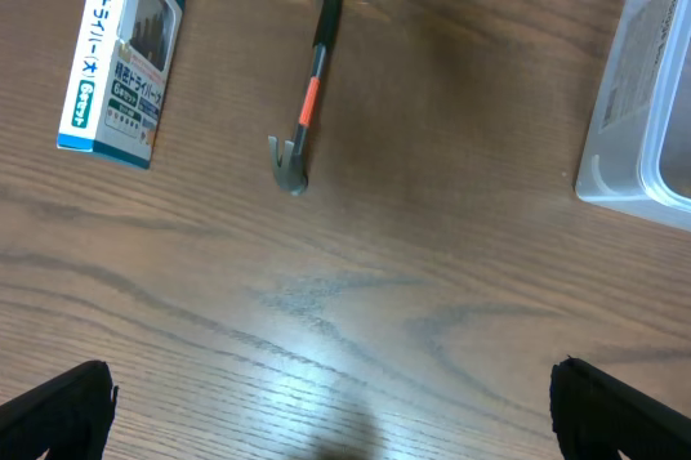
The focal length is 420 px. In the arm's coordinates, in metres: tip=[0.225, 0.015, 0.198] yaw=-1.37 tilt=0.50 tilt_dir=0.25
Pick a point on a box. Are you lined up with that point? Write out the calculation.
Box: at (128, 34)
Going straight down, the gripper lands at: (350, 291)
Gap right in the image ≈ -0.135 m
Gap up in the image ≈ 0.159 m
Image right, in the arm's axes = (cos(yaw), sin(yaw)) = (cos(-1.37), sin(-1.37)) = (0.199, -0.980)
Image up, in the arm's axes = (-sin(yaw), cos(yaw)) = (0.980, 0.199)
Move = gap right * image right + gap up * image up = -0.135 * (0.199, -0.980) + 0.159 * (0.980, 0.199) = (0.129, 0.164) m
Goal = tip + move = (0.225, 0.015) + (0.129, 0.164) = (0.354, 0.179) m
Distance to move = sqrt(0.129^2 + 0.164^2) = 0.209 m
Lined up (within 0.02 m)? 0.209 >= 0.02, so no
